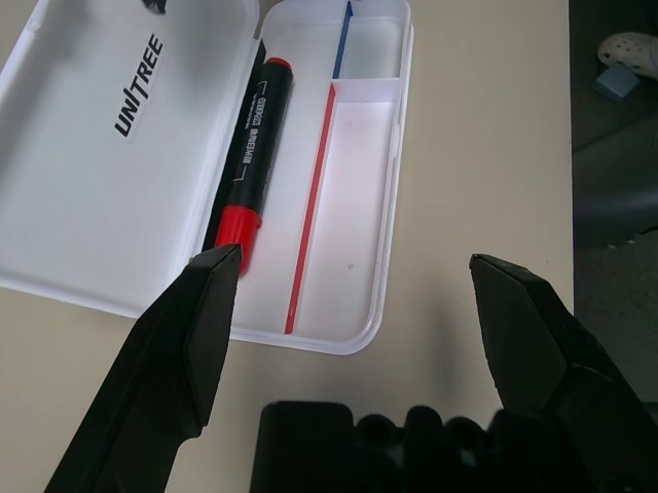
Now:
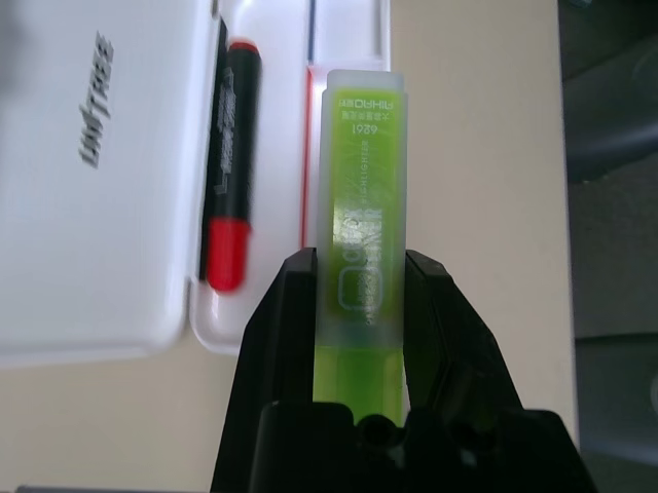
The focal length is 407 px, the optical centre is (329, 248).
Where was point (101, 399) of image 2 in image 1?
[88, 372]
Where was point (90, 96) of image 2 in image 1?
[135, 81]
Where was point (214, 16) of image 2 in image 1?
[256, 37]
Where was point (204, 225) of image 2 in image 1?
[217, 212]
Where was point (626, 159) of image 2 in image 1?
[647, 221]
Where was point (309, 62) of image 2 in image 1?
[334, 79]
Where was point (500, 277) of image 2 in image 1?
hidden
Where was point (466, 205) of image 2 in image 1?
[472, 219]
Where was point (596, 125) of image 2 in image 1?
[617, 185]
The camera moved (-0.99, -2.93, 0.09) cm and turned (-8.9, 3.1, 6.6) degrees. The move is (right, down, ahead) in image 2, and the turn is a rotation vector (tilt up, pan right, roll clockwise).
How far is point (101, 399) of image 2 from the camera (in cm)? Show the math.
Match in image 1: (88, 372)
Lens distortion: small
Without the rotation = (88, 372) rotated by (8.9, -3.1, -6.6) degrees = (80, 336)
Shift in y = 336 - 399 = -63 px
Pixels from centre = 336 - 248 = 88 px
Depth = (focal length * move down - pixels from centre * move ahead) / shift = (407 * (-2.93) - 88 * 0.09) / (-63) = (-1192.51 - 7.92) / (-63) = -1200.43 / (-63) = 19.1 cm
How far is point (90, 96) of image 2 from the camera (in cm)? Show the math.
Match in image 1: (135, 81)
Lens distortion: small
Without the rotation = (135, 81) rotated by (8.9, -3.1, -6.6) degrees = (67, 23)
Shift in y = 23 - 96 = -73 px
Pixels from centre = 23 - 248 = -225 px
Depth = (focal length * move down - pixels from centre * move ahead) / shift = (407 * (-2.93) - (-225) * 0.09) / (-73) = (-1192.51 - (-20.25)) / (-73) = -1172.26 / (-73) = 16.1 cm
